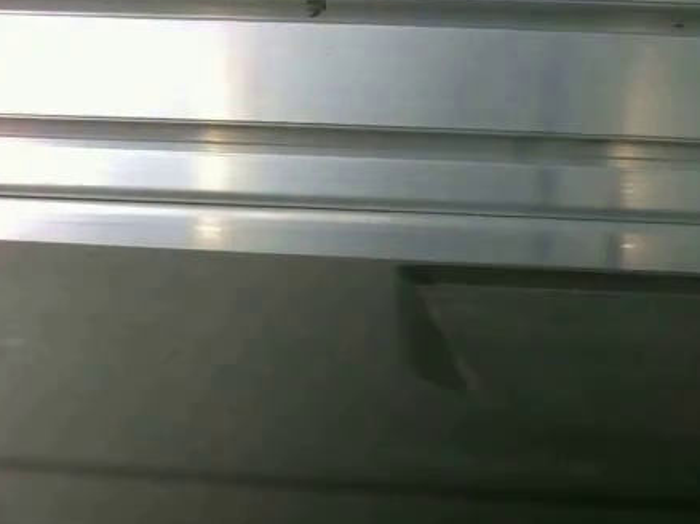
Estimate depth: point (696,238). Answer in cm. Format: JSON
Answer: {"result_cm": 20.7}
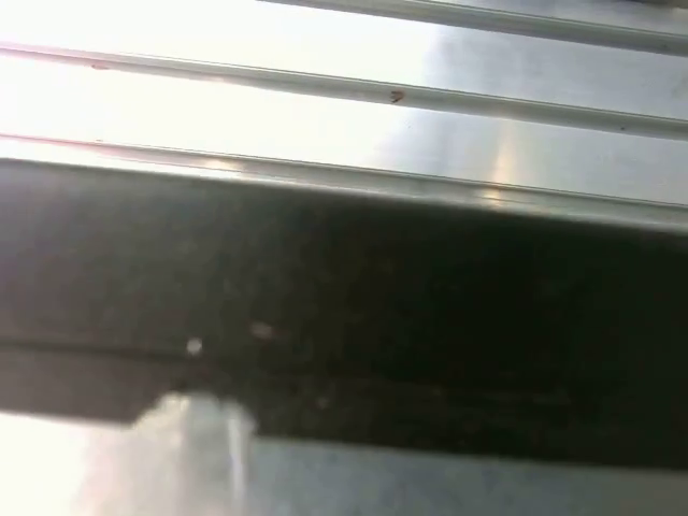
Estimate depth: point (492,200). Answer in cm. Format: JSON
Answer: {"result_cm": 20.5}
